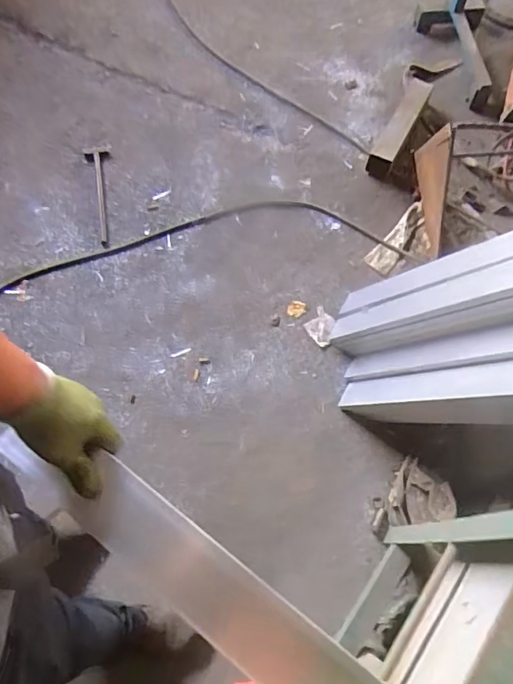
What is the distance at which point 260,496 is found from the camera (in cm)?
130.3

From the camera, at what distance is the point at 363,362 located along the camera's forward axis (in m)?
1.348

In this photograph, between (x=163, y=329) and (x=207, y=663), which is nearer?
(x=207, y=663)

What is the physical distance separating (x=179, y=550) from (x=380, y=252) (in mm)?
1122

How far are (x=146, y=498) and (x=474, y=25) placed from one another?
1.768 m

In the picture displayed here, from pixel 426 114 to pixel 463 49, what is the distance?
221 millimetres

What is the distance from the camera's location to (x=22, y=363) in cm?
56.9

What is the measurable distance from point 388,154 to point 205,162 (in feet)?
1.788

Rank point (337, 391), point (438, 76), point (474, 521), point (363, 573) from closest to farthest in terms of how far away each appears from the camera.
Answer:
point (474, 521) < point (363, 573) < point (337, 391) < point (438, 76)

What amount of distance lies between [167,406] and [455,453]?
73.0 cm

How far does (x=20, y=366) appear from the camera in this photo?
56.5 centimetres

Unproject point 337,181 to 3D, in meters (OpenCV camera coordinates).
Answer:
(0.234, -0.460, 1.521)

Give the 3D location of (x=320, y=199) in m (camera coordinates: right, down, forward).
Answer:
(0.189, -0.417, 1.549)

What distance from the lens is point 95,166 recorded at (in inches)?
64.82

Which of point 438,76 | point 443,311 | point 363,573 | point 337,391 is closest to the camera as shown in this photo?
point 443,311

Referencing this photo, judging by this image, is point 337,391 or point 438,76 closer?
point 337,391

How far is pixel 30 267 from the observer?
152.9 cm

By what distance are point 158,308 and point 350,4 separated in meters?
1.216

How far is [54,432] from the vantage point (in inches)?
22.82

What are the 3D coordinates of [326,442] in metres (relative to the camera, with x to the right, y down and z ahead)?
(0.176, 0.256, 1.340)

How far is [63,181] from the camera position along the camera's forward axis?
1.648 m

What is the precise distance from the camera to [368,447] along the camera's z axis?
132.7 cm
